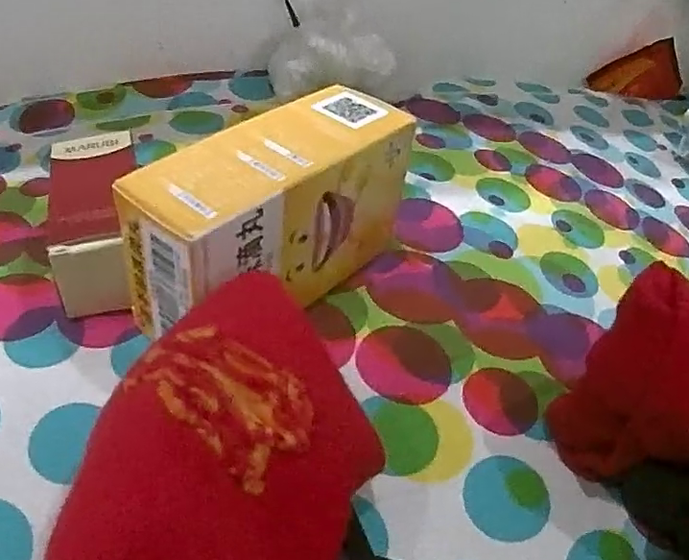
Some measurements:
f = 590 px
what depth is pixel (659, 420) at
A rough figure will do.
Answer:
Roughly 12 centimetres
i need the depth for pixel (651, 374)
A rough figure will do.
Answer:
Roughly 12 centimetres
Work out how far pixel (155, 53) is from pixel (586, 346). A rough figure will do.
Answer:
Roughly 24 centimetres
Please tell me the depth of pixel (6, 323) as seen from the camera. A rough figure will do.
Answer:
Roughly 16 centimetres
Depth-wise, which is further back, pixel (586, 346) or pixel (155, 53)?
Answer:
Pixel (155, 53)
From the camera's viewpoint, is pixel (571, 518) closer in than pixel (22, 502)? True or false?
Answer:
False
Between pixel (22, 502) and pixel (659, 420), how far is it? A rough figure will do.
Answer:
Roughly 15 centimetres
